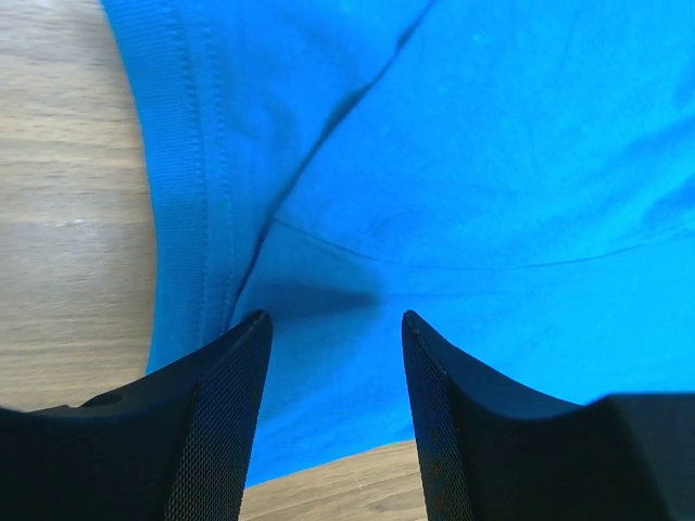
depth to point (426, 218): 6.0 in
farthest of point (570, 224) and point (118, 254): Point (570, 224)
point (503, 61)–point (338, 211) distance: 2.9 in
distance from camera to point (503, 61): 5.5 in
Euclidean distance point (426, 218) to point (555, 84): 2.6 in
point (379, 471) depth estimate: 8.1 in
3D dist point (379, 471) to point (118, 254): 6.1 in
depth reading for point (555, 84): 5.9 in
